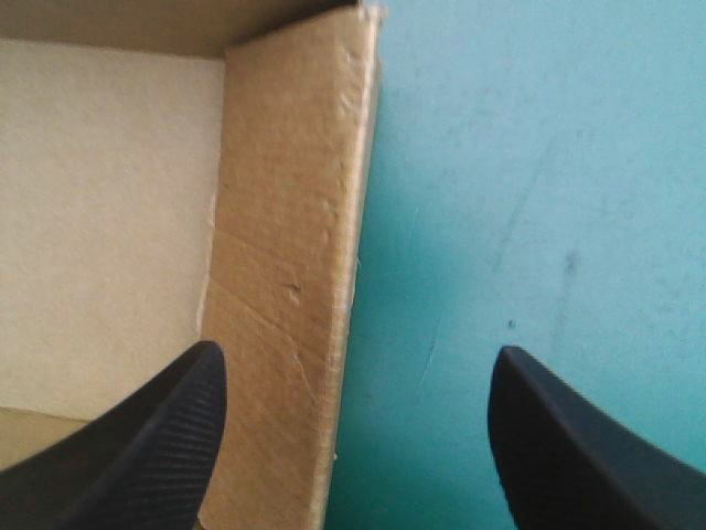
Getting the TCP in line with the box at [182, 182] takes 3.1 inches left and 0.4 inches up.
The camera sees the box at a depth of 9.8 inches.
